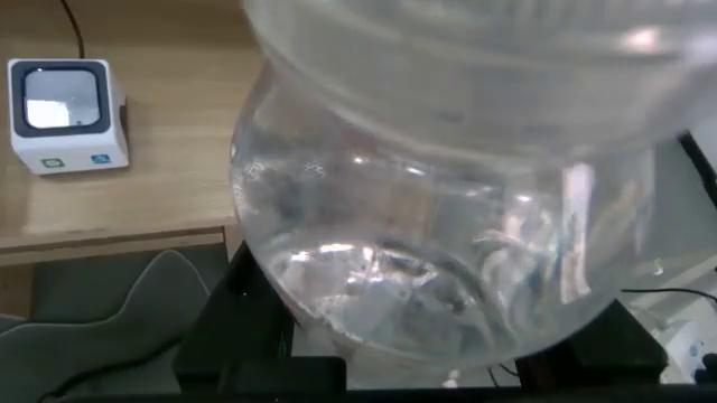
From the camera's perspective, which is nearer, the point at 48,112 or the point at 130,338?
the point at 48,112

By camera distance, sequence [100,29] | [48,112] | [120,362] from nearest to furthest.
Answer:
[48,112] → [100,29] → [120,362]

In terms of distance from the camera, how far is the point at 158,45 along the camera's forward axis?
520 mm

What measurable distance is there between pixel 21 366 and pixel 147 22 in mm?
921

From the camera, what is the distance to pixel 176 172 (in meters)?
0.460

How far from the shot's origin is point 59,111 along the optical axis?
377mm

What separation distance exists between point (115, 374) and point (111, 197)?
76.7cm

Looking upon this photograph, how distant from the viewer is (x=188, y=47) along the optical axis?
1.754 ft

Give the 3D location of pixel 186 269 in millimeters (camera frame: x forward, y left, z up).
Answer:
(1073, 505, -205)

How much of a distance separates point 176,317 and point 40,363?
314mm

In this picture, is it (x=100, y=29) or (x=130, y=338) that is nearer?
(x=100, y=29)

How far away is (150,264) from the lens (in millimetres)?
1048

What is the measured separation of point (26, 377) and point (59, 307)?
6.63 inches

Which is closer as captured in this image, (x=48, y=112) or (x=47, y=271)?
(x=48, y=112)

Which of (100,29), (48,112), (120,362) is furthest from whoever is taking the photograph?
(120,362)

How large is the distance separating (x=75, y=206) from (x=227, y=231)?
0.555ft

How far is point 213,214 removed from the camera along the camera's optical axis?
0.454m

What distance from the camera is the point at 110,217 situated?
1.374 ft

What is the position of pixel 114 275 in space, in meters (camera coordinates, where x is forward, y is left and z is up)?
(1.010, 0.679, -0.213)

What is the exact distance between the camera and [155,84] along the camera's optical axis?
1.626ft

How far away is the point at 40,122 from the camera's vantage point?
0.369 meters

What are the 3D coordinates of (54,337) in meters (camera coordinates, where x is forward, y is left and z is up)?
(0.925, 0.778, -0.354)

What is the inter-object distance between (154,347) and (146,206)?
0.741 meters
